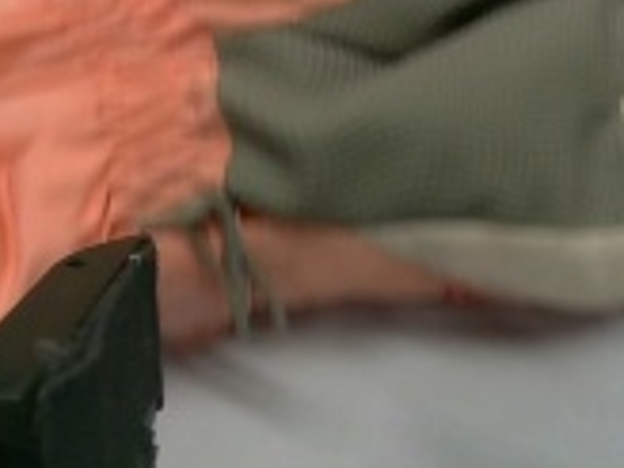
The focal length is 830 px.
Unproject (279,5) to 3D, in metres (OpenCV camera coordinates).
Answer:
(-0.006, -0.040, 0.147)

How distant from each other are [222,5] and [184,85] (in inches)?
0.64

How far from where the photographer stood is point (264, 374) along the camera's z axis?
15.6cm

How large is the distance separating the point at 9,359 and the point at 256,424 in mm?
84

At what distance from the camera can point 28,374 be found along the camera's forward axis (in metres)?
0.071

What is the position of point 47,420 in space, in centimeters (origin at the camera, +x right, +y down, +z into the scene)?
(-2.2, 1.5, 6.9)

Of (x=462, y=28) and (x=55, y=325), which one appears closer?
(x=55, y=325)

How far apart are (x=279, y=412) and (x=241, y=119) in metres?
0.054

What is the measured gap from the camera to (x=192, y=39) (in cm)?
14.8

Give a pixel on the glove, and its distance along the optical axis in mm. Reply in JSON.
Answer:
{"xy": [447, 108], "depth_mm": 135}

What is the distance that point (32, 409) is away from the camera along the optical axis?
2.66 inches

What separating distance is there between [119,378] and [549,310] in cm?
9.6

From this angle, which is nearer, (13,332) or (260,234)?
(13,332)

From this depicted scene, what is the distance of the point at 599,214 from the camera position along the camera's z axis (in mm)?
136

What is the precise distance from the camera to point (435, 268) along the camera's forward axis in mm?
142

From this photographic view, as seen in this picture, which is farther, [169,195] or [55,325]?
[169,195]

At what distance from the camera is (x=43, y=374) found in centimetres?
7.1

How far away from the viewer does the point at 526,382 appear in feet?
0.494
